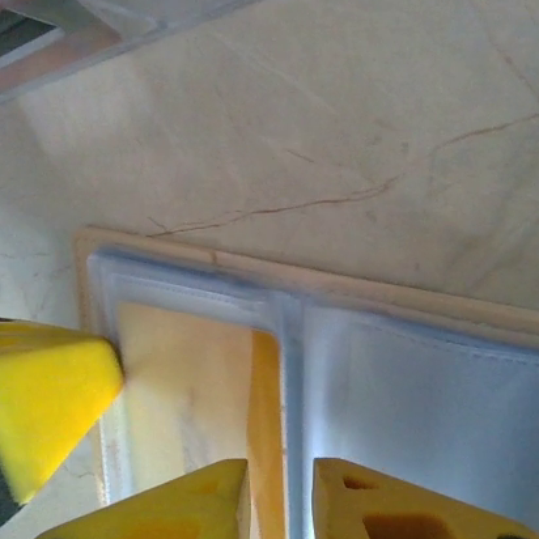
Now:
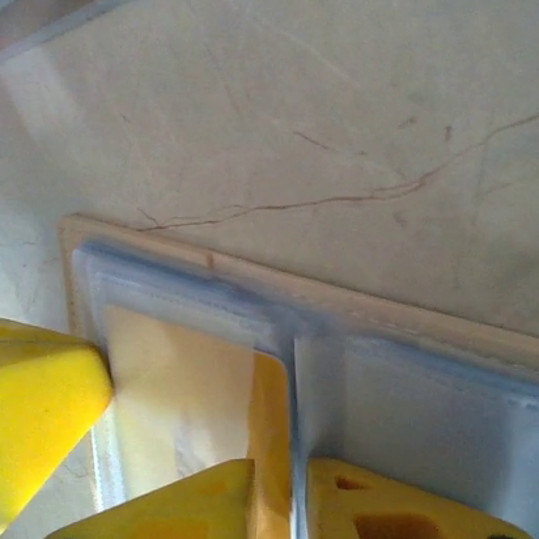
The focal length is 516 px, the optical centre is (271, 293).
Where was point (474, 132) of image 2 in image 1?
[424, 147]
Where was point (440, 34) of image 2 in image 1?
[396, 75]
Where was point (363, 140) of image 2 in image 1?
[340, 155]
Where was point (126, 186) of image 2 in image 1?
[138, 198]
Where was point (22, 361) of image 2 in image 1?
[49, 349]
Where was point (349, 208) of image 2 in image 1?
[331, 209]
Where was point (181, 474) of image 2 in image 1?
[184, 456]
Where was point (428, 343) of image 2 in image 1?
[396, 315]
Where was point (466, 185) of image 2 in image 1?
[420, 187]
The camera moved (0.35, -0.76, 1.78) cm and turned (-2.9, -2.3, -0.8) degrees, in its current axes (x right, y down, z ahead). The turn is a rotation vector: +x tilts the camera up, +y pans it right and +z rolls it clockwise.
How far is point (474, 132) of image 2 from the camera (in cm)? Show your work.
In image 1: (424, 147)
Lens distortion: small
Without the rotation = (424, 147) rotated by (2.9, 2.3, 0.8) degrees = (452, 119)
Shift in x = 452 - 474 = -22 px
Pixels from centre = 452 - 271 = 181 px
Depth = (focal length · move right - pixels from centre · move ahead) / shift = (516 · 0.35 - 181 · 1.78) / (-22) = (180.6 - 322.18) / (-22) = -141.58 / (-22) = 6.4 cm
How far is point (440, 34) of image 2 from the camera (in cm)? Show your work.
In image 1: (396, 75)
Lens distortion: small
Without the rotation = (396, 75) rotated by (2.9, 2.3, 0.8) degrees = (425, 43)
Shift in x = 425 - 440 = -15 px
Pixels from centre = 425 - 271 = 154 px
Depth = (focal length · move right - pixels from centre · move ahead) / shift = (516 · 0.35 - 154 · 1.78) / (-15) = (180.6 - 274.12) / (-15) = -93.52 / (-15) = 6.2 cm
